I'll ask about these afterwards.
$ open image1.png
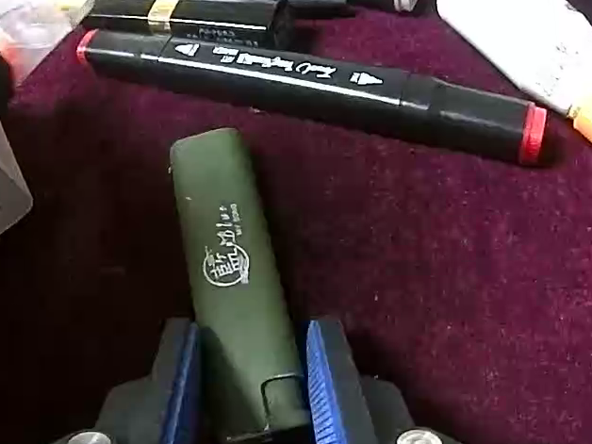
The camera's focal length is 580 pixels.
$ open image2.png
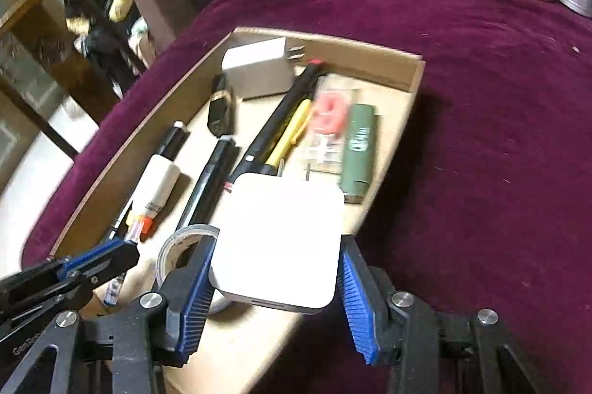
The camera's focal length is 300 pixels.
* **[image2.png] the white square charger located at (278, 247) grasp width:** 4.4 cm
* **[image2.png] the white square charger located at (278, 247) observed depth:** 10.4 cm
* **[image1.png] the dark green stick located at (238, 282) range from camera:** 12.6 cm
